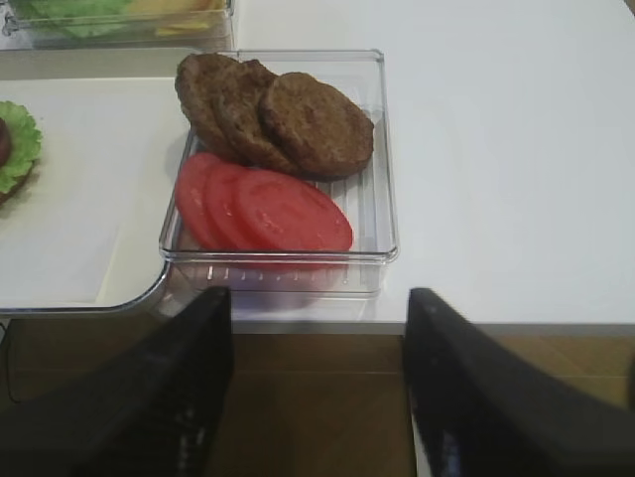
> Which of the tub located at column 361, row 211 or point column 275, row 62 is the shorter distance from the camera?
the tub located at column 361, row 211
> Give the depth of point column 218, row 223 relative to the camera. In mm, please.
274 mm
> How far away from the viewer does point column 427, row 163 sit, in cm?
37.2 cm
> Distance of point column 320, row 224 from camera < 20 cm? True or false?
false
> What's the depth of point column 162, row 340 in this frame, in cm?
8.9 cm
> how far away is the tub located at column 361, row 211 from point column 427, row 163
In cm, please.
7.1 cm
